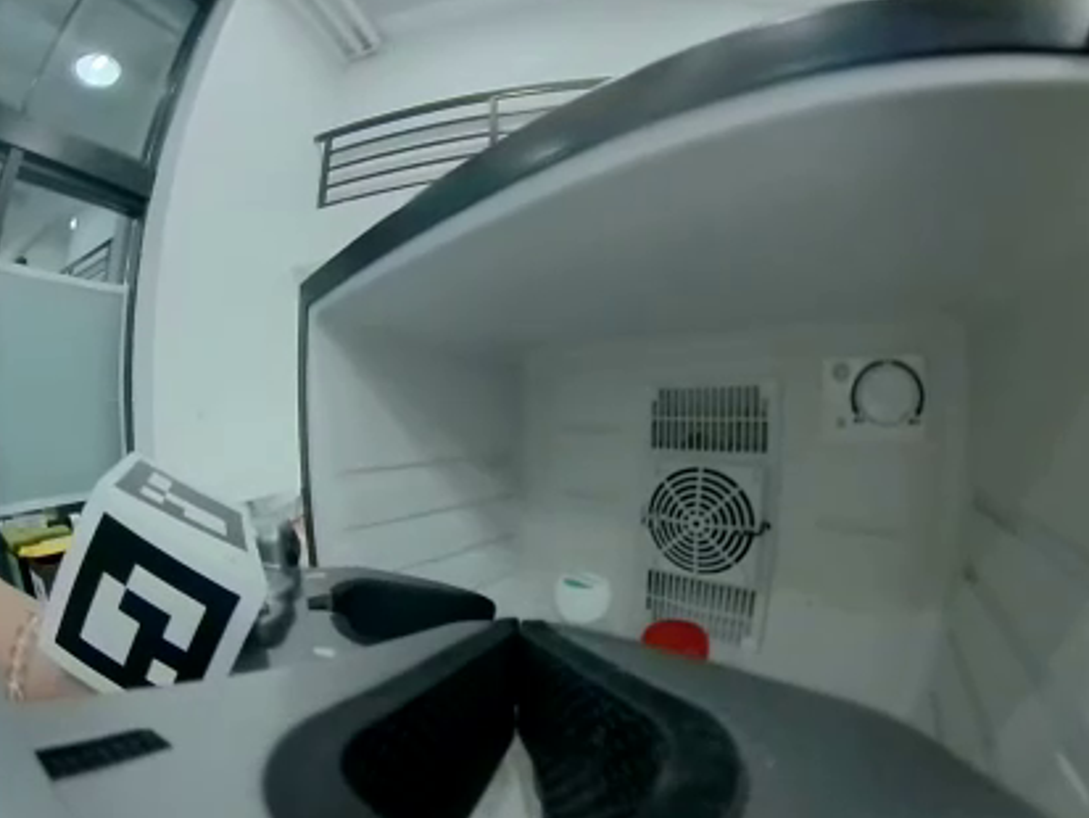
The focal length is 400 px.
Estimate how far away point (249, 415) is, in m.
2.497
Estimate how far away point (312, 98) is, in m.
2.710
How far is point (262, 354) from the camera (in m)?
2.596
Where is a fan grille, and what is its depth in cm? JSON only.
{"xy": [697, 518], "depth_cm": 27.4}
